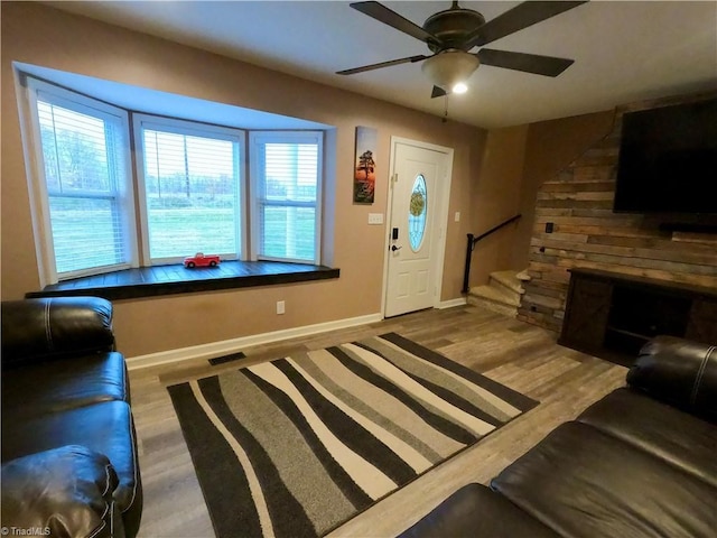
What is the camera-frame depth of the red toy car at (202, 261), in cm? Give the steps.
Edge pixels: (183, 261), (220, 259)
True size across the line of sight ≈ 35.4 cm
Apparent size = √((220 - 183)² + (261 - 259)²) = 37 px
Focal length ≈ 340 px
Distance from the camera = focal length × true size / apparent size = 340 × 35.4 / 37 = 325.3 cm
